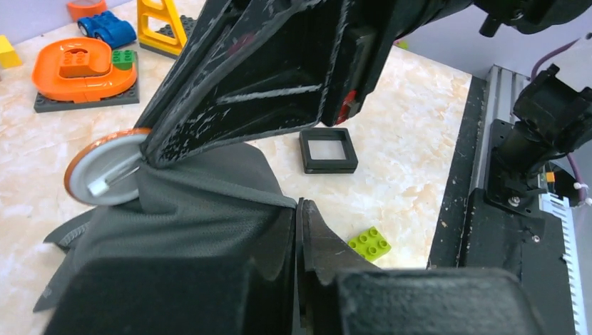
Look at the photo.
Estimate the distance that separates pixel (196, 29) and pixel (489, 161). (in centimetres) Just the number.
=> 46.6
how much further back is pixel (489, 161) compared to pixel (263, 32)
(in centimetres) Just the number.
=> 34.4
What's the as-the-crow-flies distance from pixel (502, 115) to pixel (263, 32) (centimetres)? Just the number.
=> 58.8
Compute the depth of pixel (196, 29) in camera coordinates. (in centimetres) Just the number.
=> 11.8
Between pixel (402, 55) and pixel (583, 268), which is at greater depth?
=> pixel (402, 55)
